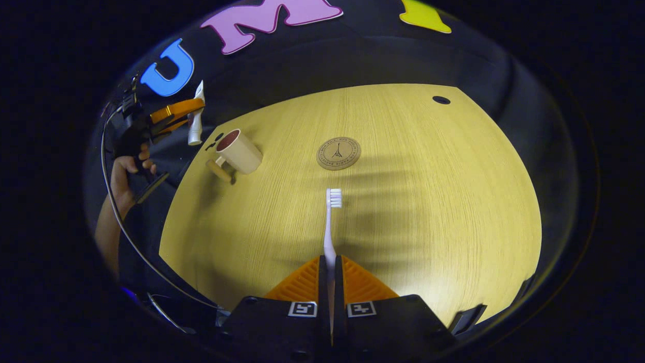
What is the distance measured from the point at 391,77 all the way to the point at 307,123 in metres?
0.35

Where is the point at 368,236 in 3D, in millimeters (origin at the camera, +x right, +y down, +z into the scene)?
(69, 93, 227)

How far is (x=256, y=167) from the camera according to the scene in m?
0.40

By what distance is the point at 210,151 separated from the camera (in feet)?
1.89

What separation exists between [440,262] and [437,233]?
0.05 metres

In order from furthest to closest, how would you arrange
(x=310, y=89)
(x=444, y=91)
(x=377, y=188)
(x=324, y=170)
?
(x=310, y=89) > (x=444, y=91) > (x=324, y=170) > (x=377, y=188)

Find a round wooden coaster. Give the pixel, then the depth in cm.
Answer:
(339, 153), 33.6 cm

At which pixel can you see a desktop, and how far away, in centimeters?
(431,203), 22.0 centimeters

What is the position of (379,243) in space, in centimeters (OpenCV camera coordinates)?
(8.4, 10.1, 21.6)

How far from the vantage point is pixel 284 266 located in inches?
9.35

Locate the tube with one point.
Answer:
(195,128)

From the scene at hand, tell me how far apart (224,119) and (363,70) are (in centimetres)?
66.1

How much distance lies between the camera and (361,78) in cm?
45.0

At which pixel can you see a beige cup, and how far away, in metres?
(240,150), 0.338 metres

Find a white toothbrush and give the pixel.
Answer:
(328, 244)

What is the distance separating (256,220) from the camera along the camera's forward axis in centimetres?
30.7

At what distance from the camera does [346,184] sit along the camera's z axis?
0.953 ft

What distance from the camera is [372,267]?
198 millimetres

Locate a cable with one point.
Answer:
(126, 234)

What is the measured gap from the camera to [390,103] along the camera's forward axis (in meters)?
0.39

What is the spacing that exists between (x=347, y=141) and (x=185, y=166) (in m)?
1.00

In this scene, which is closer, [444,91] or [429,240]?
[429,240]
